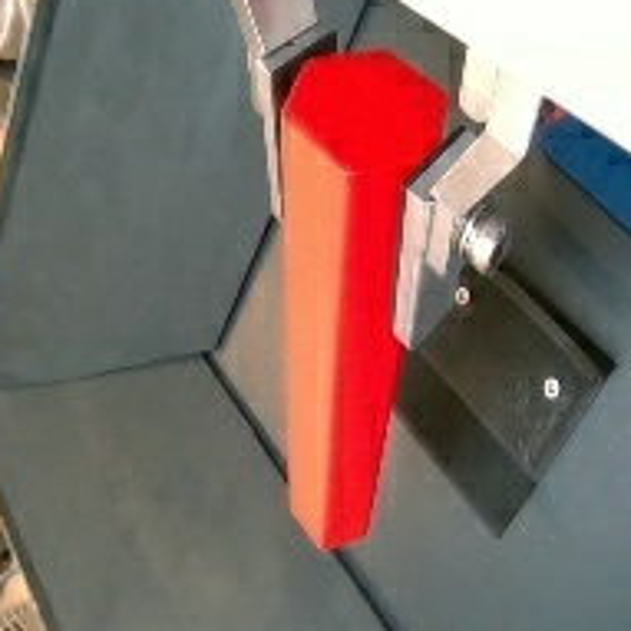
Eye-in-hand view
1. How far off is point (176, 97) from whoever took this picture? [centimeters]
I'd estimate 42.9 cm.
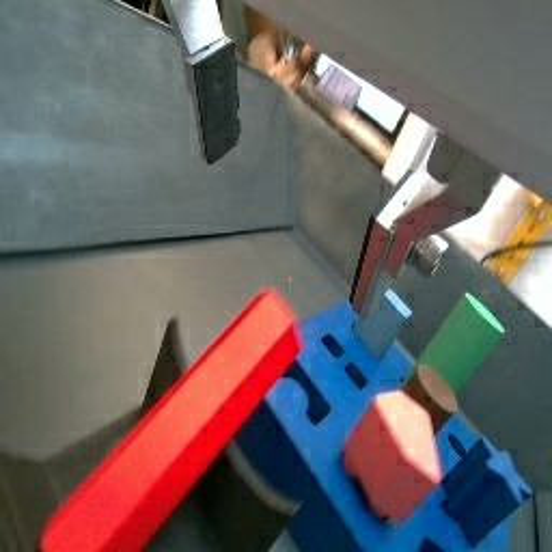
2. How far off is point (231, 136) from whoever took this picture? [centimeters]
I'd estimate 16.6 cm.
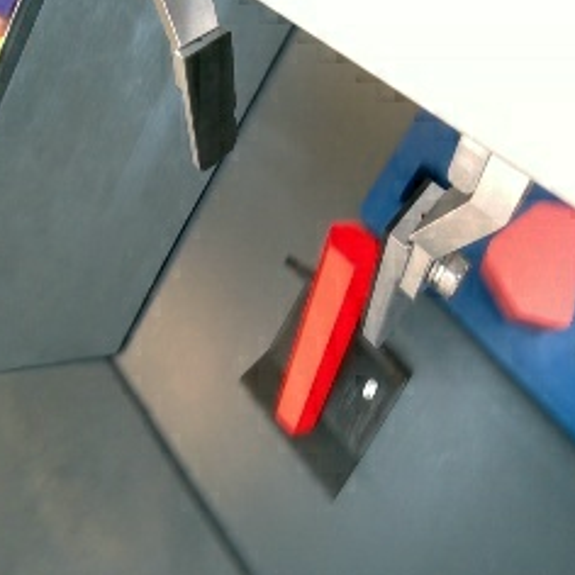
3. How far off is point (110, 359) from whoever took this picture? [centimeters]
I'd estimate 47.4 cm.
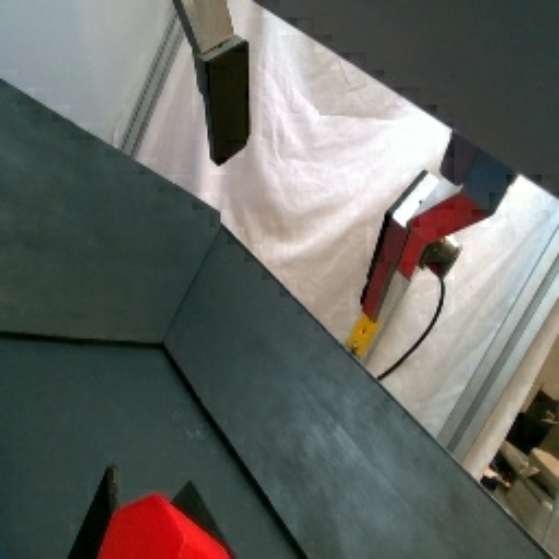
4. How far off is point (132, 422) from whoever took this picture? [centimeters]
I'd estimate 37.3 cm.
